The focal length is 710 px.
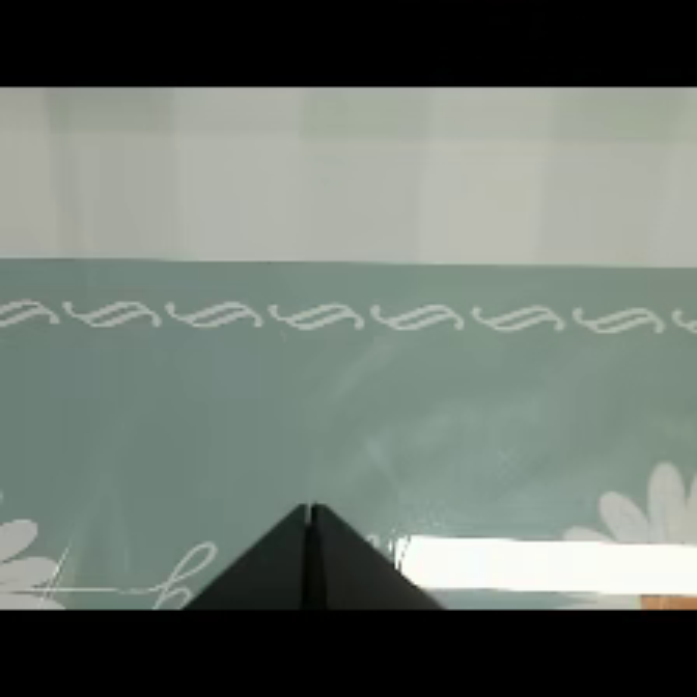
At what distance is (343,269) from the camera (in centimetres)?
25.7

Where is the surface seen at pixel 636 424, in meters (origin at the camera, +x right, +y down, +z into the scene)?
(0.133, 0.015, 0.284)

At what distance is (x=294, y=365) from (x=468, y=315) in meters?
0.067

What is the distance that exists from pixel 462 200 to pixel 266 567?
0.157 metres

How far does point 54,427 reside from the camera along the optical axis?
0.897 ft

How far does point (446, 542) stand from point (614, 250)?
0.436 feet

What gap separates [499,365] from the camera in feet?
0.895

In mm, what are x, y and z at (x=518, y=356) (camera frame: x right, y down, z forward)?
(82, -12, 272)

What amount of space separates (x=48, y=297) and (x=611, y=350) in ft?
0.691

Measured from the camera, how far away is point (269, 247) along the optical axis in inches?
9.95

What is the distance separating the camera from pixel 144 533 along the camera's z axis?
0.292m

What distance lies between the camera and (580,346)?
0.892 ft

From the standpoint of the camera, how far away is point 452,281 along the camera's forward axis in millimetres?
260

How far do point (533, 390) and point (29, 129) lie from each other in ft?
0.667

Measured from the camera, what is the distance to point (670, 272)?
0.262 m

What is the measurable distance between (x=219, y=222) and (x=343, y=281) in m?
0.049

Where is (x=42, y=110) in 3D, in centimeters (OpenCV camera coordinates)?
(-8.5, -9.0, 23.3)

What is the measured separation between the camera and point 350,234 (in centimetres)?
25.2
